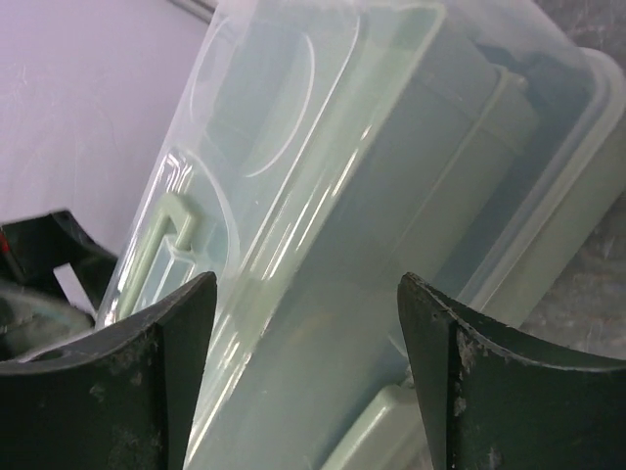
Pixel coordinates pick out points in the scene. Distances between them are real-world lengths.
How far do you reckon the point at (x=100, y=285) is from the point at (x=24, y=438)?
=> Approx. 0.325 metres.
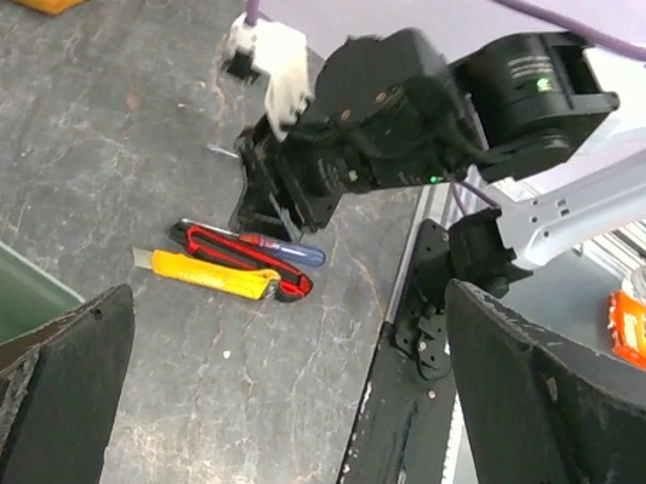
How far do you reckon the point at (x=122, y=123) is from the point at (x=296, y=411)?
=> Approx. 0.346 metres.
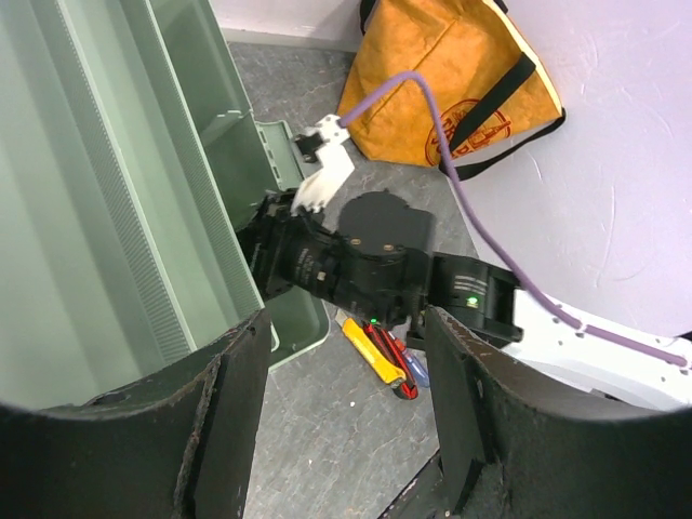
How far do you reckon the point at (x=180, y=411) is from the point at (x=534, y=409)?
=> Approx. 0.056 metres.
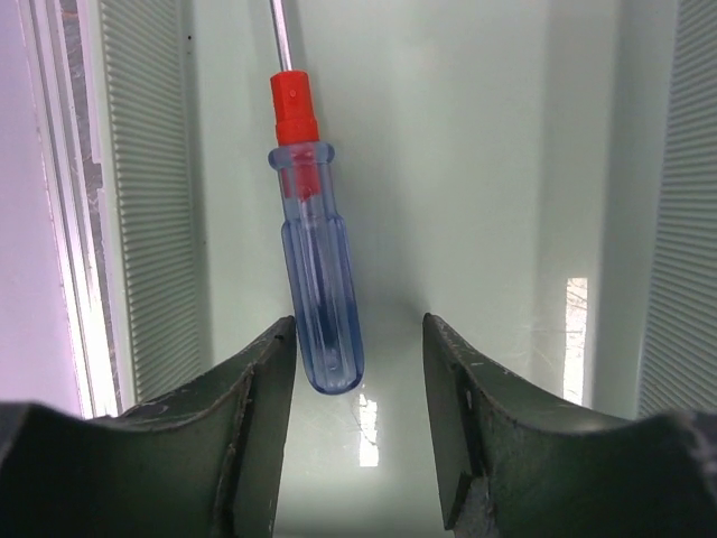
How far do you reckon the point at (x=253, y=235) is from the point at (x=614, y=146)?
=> Approx. 0.127 metres.
